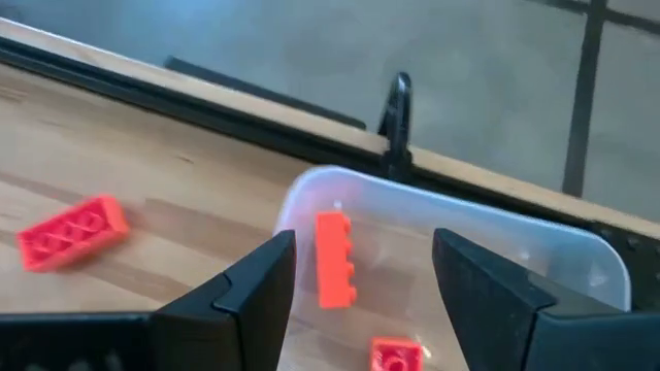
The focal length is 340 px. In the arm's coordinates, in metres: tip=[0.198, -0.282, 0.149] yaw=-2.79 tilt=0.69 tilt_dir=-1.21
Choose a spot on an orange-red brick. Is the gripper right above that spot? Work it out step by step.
Orange-red brick: pixel (335, 261)
Going straight down, the gripper lands at: (353, 273)
Error right in the image ≈ -0.012 m
Error up in the image ≈ 0.008 m
Image right, in the arm's axes = (cos(yaw), sin(yaw)) = (cos(-2.79), sin(-2.79)) = (-0.939, -0.344)
Image up, in the arm's axes = (-sin(yaw), cos(yaw)) = (0.344, -0.939)
Move = error right × image right + error up × image up = -0.012 × (-0.939, -0.344) + 0.008 × (0.344, -0.939) = (0.014, -0.003) m
Goal = tip + move = (0.198, -0.282) + (0.014, -0.003) = (0.212, -0.285) m
Length of the move = √(0.014² + (-0.003)²) = 0.014 m
Lined up (within 0.02 m)? 0.014 < 0.02, so yes
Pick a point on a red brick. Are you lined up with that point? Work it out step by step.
Red brick: pixel (397, 357)
Going straight down, the gripper lands at: (353, 273)
Error right in the image ≈ 0.028 m
Error up in the image ≈ -0.053 m
Image right, in the arm's axes = (cos(yaw), sin(yaw)) = (cos(-2.79), sin(-2.79)) = (-0.939, -0.344)
Image up, in the arm's axes = (-sin(yaw), cos(yaw)) = (0.344, -0.939)
Move = error right × image right + error up × image up = 0.028 × (-0.939, -0.344) + (-0.053) × (0.344, -0.939) = (-0.045, 0.040) m
Goal = tip + move = (0.198, -0.282) + (-0.045, 0.040) = (0.153, -0.242) m
Length of the move = √((-0.045)² + 0.040²) = 0.060 m
Lined up (within 0.02 m)? 0.060 ≥ 0.02, so no
